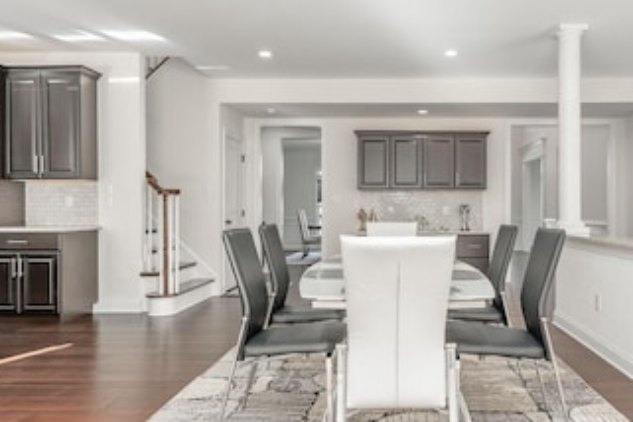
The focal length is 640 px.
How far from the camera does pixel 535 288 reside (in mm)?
2761

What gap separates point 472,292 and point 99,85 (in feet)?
16.5

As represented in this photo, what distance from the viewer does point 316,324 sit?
3.09m

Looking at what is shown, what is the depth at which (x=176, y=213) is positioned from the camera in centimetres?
657

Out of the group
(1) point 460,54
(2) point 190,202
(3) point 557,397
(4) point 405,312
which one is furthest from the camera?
(2) point 190,202

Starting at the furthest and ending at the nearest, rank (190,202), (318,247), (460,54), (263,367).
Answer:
1. (318,247)
2. (190,202)
3. (460,54)
4. (263,367)

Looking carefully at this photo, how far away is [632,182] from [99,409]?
23.5 ft

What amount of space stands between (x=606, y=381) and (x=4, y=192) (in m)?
5.49

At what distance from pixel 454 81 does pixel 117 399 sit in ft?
16.5

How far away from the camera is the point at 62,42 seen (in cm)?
613

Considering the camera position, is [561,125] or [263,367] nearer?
[263,367]

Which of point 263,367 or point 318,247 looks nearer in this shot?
point 263,367

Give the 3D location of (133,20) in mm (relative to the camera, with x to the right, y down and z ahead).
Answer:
(-1416, -1502, 5290)

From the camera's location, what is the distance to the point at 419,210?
28.8 ft

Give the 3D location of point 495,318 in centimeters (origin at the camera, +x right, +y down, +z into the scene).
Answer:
(99, 59, 342)

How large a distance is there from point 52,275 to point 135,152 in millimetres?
1365

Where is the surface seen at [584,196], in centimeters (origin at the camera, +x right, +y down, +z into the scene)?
(437, -24, 995)

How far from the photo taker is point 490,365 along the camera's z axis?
155 inches

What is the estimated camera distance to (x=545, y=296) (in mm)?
2644

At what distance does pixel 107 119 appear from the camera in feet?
21.4

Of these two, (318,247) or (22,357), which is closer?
(22,357)

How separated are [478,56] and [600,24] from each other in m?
1.34

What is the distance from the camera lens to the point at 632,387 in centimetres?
332
